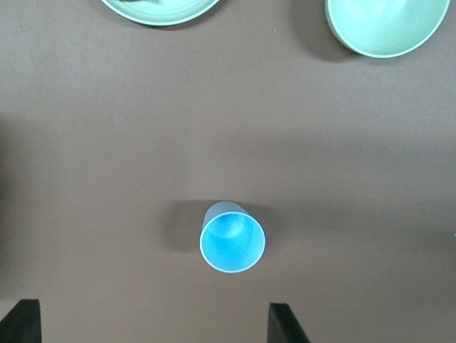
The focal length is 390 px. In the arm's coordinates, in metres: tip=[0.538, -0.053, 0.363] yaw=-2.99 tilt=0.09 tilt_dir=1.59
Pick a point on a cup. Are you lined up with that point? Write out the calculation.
Cup: pixel (232, 237)
Where the gripper would land: (174, 175)
Error right in the image: about 0.078 m
Error up in the image: about -0.092 m
Image right, in the arm's axes = (cos(yaw), sin(yaw)) = (cos(-2.99), sin(-2.99)) = (-0.989, -0.151)
Image up, in the arm's axes = (-sin(yaw), cos(yaw)) = (0.151, -0.989)
Move = error right * image right + error up * image up = 0.078 * (-0.989, -0.151) + (-0.092) * (0.151, -0.989) = (-0.091, 0.079) m
Goal = tip + move = (0.538, -0.053) + (-0.091, 0.079) = (0.447, 0.026) m
Distance to move = sqrt((-0.091)^2 + 0.079^2) = 0.121 m
Lined up (within 0.02 m)? 0.121 >= 0.02, so no
